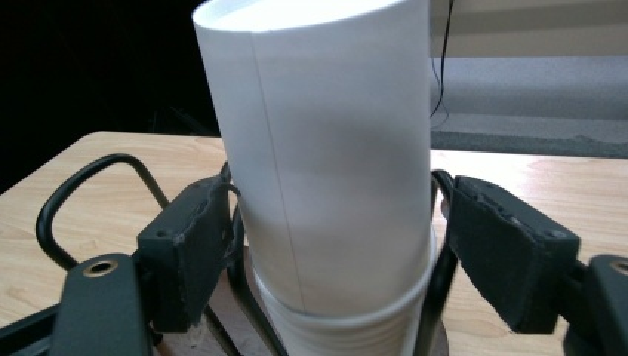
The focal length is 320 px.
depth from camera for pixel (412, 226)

~10.0 centimeters

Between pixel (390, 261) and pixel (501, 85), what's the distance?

~194.9 centimeters

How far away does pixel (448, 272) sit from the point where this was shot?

~9.3 centimeters

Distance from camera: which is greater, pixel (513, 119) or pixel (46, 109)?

pixel (513, 119)

